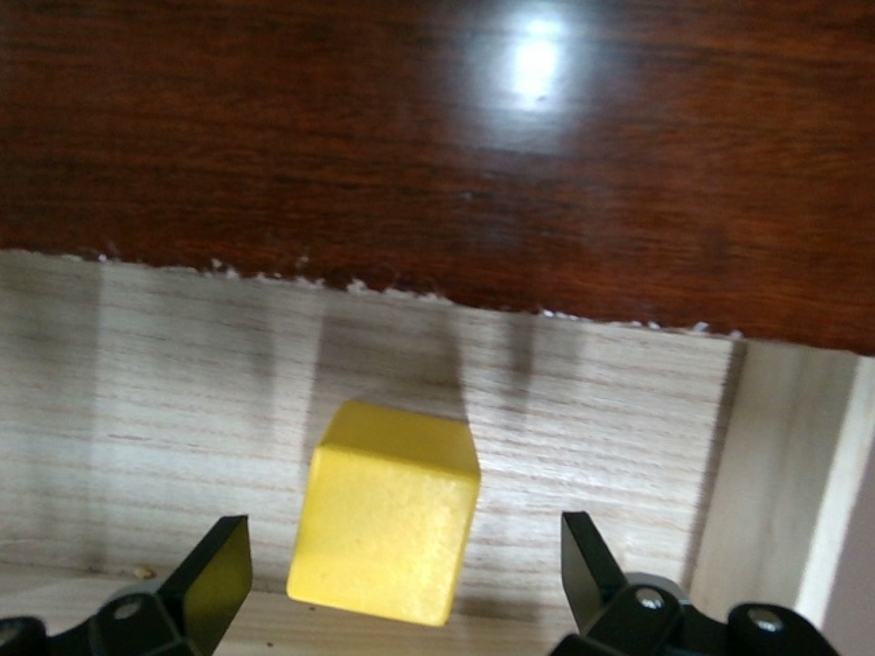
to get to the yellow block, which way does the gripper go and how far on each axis left by 0.003 m, up by 0.017 m and back by 0.012 m
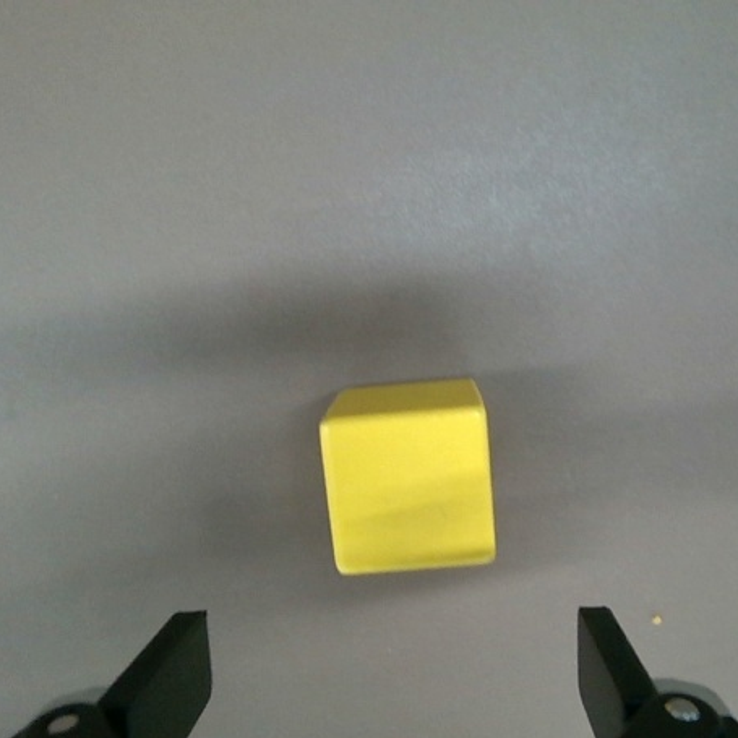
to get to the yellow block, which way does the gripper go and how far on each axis right by 0.002 m, up by 0.041 m and forward by 0.026 m
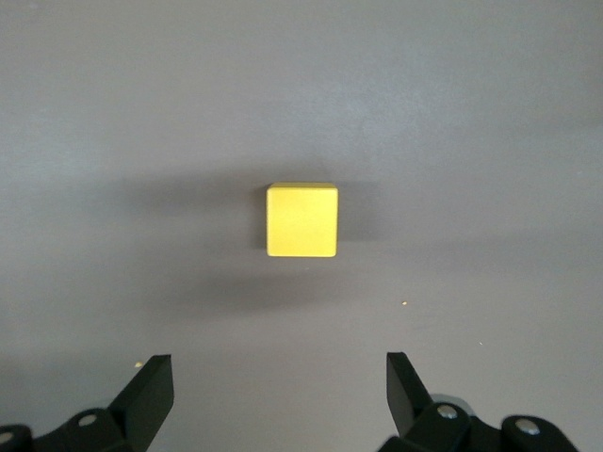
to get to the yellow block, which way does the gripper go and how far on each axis right by 0.009 m, up by 0.062 m and forward by 0.100 m
